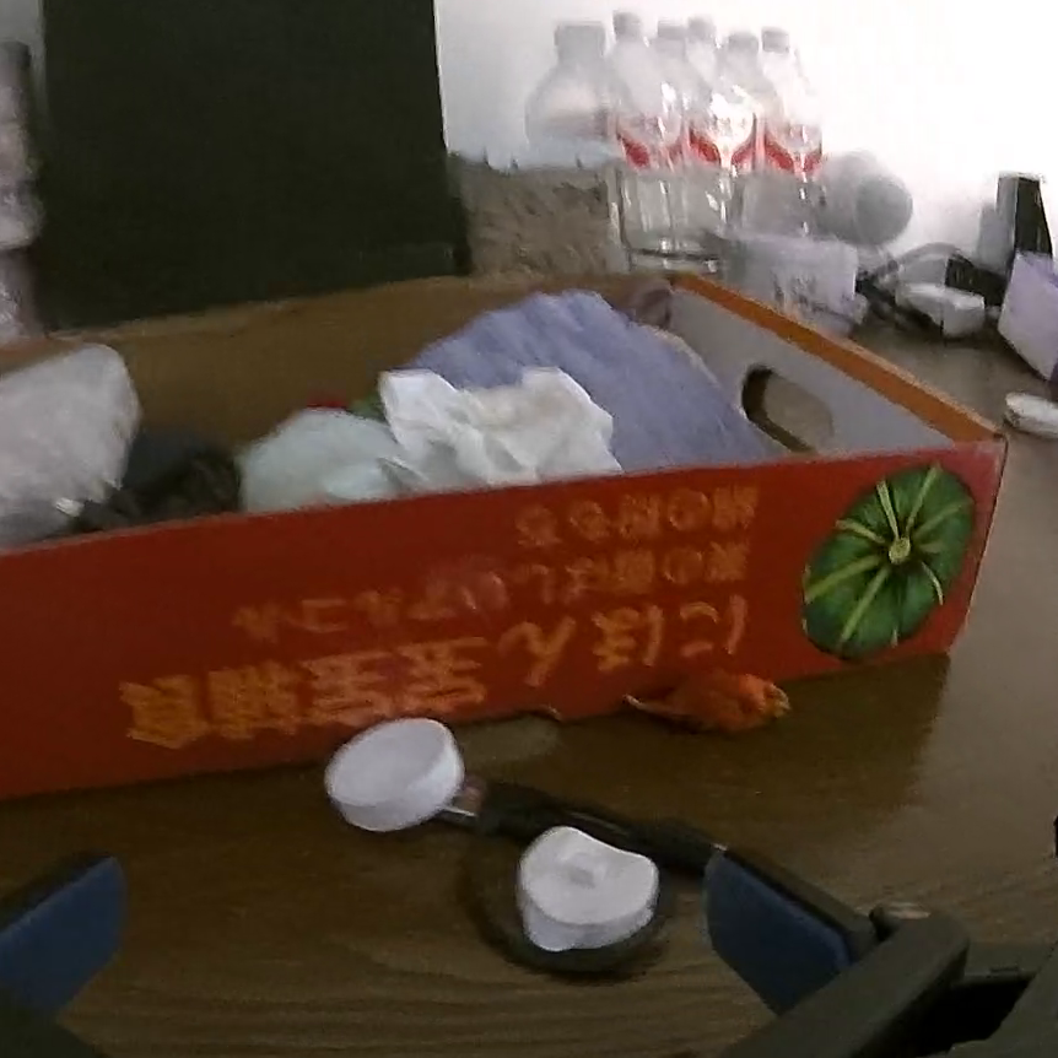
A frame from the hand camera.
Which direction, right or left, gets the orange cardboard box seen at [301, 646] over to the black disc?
Right

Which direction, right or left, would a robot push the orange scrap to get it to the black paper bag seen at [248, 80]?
Left

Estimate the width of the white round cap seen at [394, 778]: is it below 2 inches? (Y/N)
Y

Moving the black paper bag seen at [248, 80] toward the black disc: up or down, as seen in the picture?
Down

